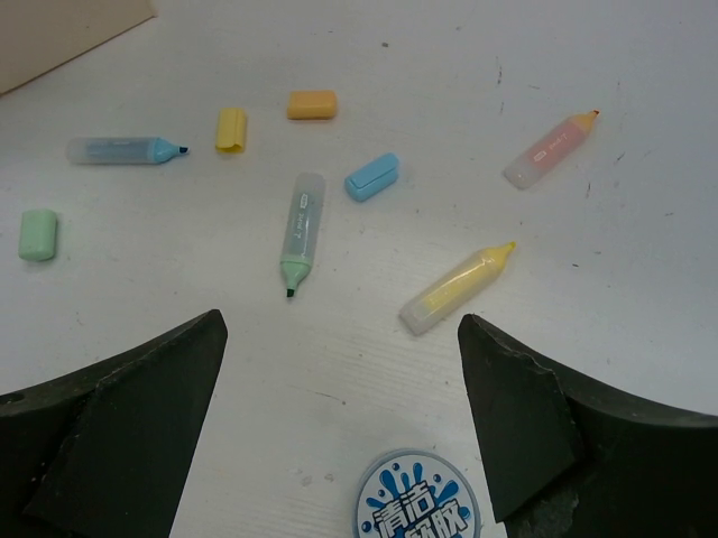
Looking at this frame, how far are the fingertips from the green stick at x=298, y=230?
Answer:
approximately 19.9 cm
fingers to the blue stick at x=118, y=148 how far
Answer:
approximately 32.1 cm
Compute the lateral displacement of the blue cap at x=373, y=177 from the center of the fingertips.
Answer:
right 1.6 cm
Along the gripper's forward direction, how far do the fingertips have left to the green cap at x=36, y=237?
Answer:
approximately 15.4 cm
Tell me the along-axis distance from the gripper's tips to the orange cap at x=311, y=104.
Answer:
approximately 26.8 cm
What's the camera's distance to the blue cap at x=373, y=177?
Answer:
approximately 34.7 cm
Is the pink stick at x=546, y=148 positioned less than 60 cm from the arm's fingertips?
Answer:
yes
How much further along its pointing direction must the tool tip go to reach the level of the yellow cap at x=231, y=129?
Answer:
approximately 24.6 cm
